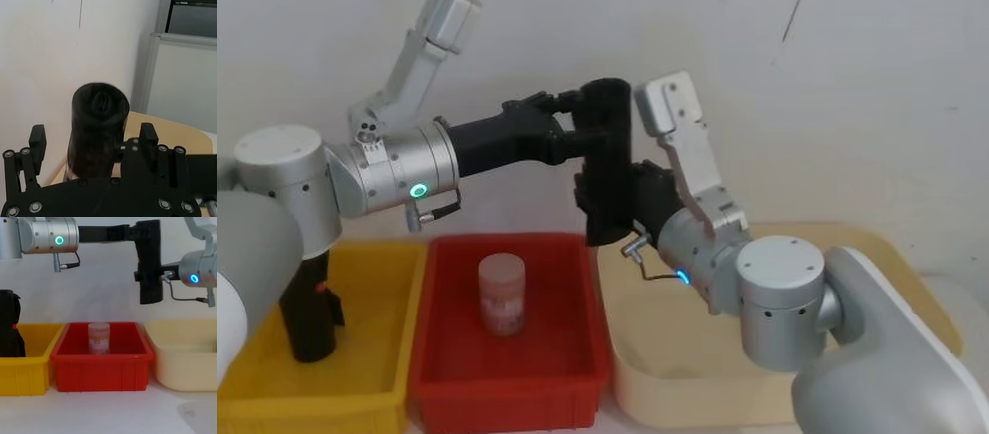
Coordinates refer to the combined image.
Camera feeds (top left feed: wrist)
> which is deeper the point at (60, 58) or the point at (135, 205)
point at (60, 58)
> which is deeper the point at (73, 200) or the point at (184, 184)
point at (184, 184)
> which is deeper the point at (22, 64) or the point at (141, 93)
point at (141, 93)
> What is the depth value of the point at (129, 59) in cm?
65.5
